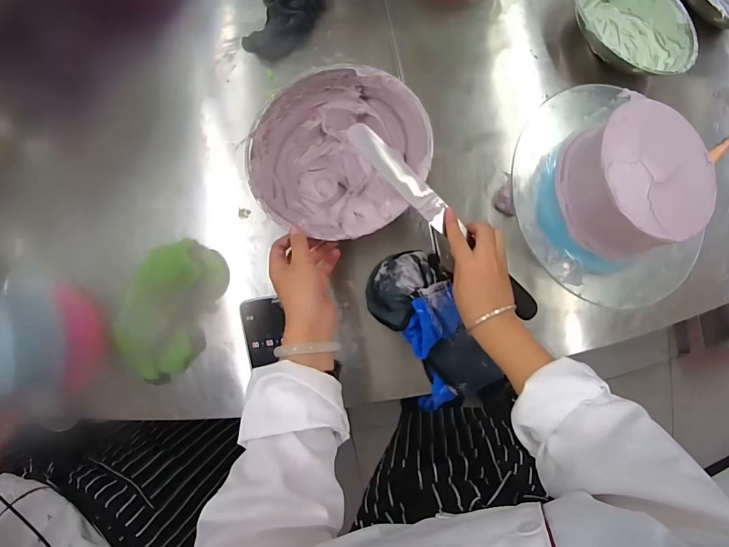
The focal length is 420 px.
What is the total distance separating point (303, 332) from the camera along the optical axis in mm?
412

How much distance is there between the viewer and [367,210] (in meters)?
0.487

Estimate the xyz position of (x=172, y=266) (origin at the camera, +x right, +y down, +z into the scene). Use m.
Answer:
(-0.293, -0.007, 0.584)

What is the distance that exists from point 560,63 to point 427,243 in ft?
1.401

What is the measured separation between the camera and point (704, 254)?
504mm

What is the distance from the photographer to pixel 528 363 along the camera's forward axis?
0.402m

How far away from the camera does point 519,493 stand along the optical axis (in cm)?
43.2

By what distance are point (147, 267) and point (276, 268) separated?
0.906 feet

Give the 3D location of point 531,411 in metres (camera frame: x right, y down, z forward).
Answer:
(0.162, 0.139, 0.370)

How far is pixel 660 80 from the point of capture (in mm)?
543

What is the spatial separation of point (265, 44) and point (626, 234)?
58.0cm

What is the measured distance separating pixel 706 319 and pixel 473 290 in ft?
4.189

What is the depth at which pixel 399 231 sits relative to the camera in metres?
0.584

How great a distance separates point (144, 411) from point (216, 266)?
0.280 metres

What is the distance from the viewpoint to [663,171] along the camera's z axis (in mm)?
331

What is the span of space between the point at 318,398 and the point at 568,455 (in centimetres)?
24.3

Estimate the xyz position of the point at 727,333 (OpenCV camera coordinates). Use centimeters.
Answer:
(142.5, 27.1, 116.5)

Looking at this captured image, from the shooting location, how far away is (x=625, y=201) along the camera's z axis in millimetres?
338
